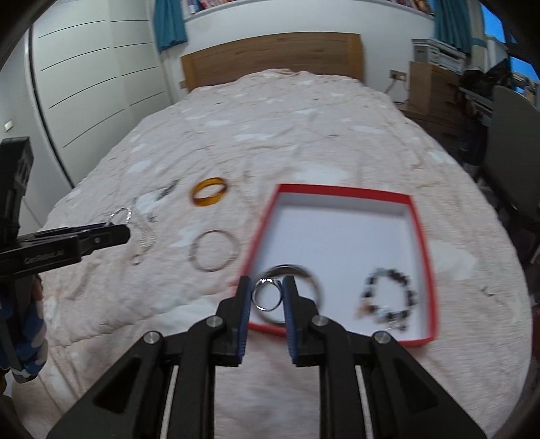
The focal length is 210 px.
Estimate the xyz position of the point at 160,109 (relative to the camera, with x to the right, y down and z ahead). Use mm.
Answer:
(-1037, -1139, 1573)

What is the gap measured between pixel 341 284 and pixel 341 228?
0.087m

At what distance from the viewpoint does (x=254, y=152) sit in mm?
474

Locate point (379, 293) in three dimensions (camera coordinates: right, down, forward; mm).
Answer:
(125, 75, 199)

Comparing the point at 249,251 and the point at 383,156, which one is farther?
the point at 383,156

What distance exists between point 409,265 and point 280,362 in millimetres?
191

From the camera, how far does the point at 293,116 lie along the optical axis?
679mm

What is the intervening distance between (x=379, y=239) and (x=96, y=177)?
942mm

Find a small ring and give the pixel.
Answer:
(267, 294)

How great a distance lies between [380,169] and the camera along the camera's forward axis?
1.194 feet

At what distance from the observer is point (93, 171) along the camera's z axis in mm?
709

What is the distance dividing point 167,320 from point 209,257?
10.3 cm

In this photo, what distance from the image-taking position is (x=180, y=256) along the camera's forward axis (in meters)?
0.279

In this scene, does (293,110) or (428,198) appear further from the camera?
(293,110)

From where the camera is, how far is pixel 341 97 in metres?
0.831

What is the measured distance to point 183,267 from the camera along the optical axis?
264 millimetres

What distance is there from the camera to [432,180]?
30.6 cm

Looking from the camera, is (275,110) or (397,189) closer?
(397,189)
